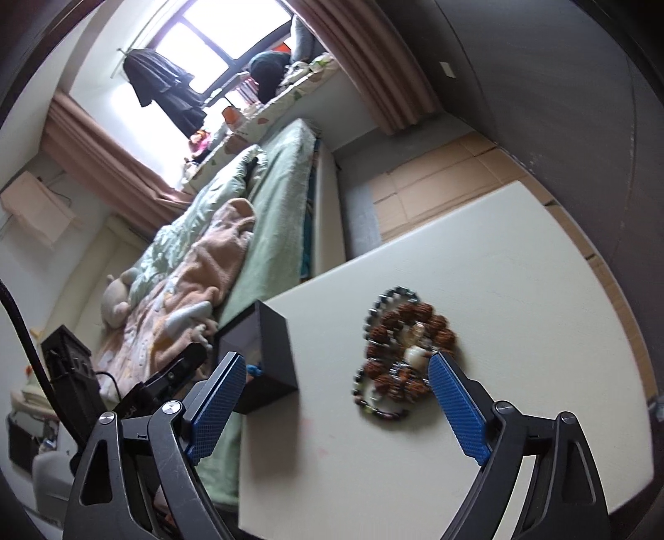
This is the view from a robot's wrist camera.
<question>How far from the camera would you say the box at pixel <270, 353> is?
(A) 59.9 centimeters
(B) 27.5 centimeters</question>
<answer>(B) 27.5 centimeters</answer>
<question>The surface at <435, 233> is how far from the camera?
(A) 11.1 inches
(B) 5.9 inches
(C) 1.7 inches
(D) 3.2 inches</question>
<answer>(A) 11.1 inches</answer>
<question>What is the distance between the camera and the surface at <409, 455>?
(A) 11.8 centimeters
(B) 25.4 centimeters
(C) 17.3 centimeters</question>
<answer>(C) 17.3 centimeters</answer>
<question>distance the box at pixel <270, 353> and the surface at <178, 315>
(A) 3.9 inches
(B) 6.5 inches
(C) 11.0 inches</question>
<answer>(C) 11.0 inches</answer>
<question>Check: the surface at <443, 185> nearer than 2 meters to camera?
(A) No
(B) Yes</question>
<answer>(B) Yes</answer>
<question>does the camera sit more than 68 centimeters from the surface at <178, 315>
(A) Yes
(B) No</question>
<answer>(B) No</answer>
